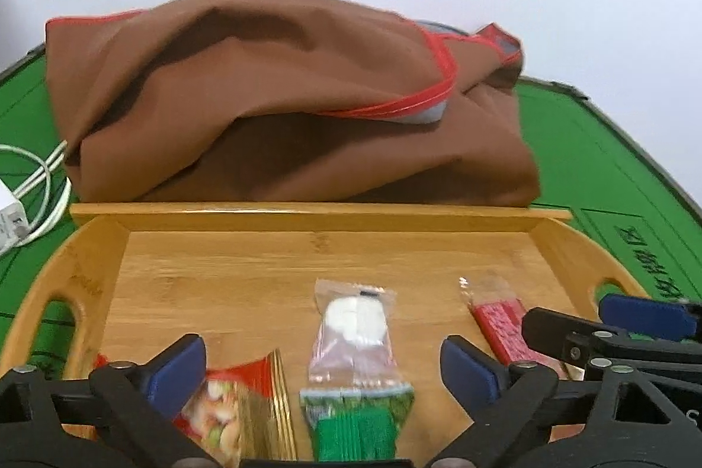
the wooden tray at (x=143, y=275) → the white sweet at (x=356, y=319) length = 5 in
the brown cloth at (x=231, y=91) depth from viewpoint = 10 in
